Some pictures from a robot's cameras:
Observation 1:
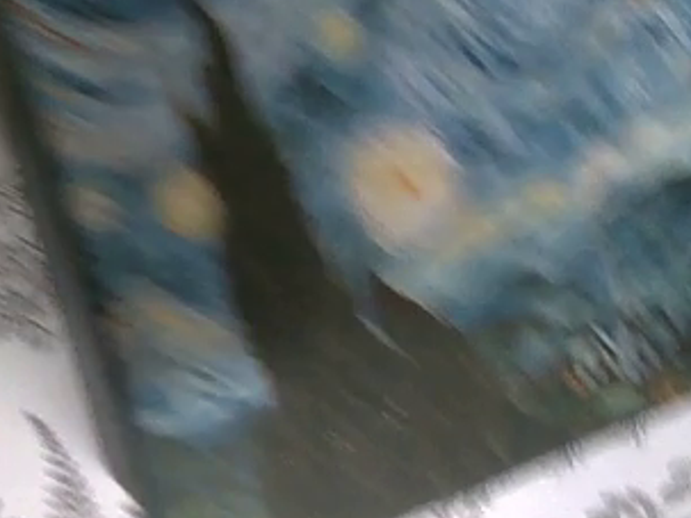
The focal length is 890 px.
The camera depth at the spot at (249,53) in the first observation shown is 154 millimeters.
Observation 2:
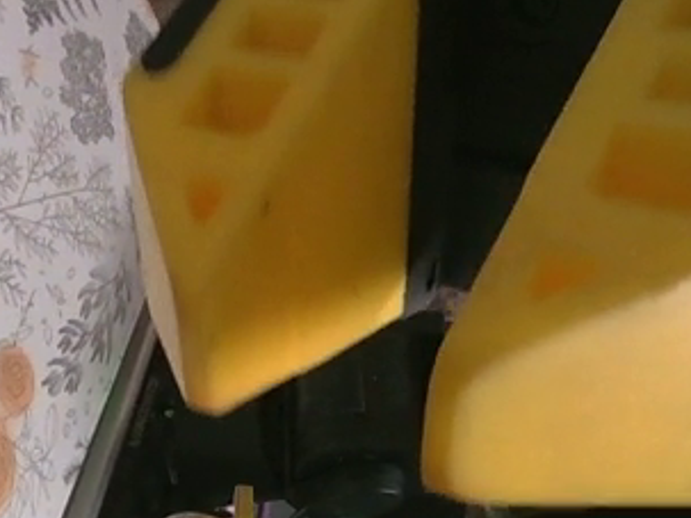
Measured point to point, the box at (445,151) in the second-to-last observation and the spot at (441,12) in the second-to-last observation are 26 millimeters apart.
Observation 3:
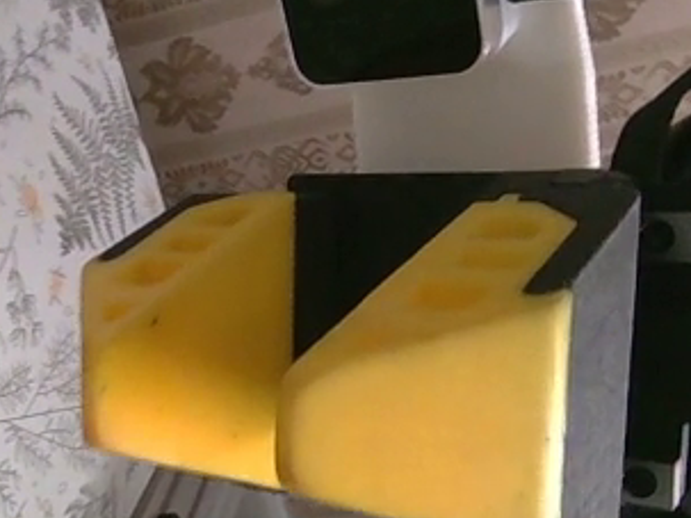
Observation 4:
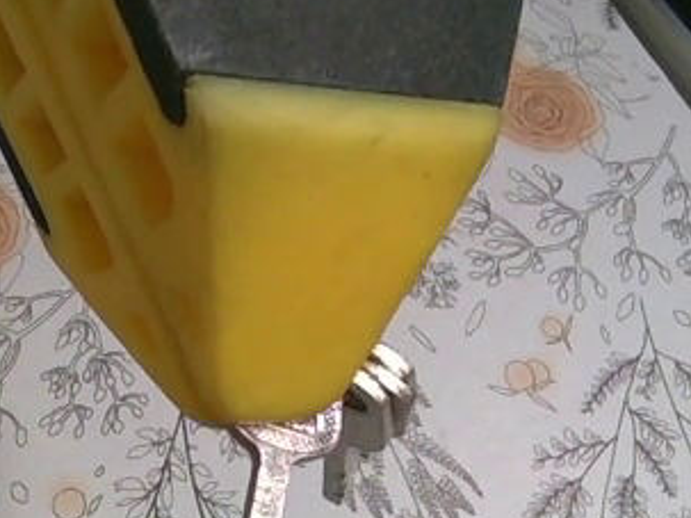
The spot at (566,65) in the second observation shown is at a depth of 134 millimeters.
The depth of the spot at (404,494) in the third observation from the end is 392 millimeters.
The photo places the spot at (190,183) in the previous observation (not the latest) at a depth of 658 millimeters.
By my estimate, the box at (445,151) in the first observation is 169 millimeters from the camera.
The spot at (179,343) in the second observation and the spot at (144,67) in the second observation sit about 37 millimeters from each other.
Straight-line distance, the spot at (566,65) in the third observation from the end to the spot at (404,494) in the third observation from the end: 289 millimeters.
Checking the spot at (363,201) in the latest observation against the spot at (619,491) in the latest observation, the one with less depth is the spot at (363,201) in the latest observation.
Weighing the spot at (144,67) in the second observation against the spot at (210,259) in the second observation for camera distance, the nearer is the spot at (210,259) in the second observation.
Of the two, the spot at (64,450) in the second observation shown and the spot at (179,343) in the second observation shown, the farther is the spot at (64,450) in the second observation shown.
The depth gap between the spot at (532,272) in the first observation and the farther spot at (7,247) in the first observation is 33 millimeters.
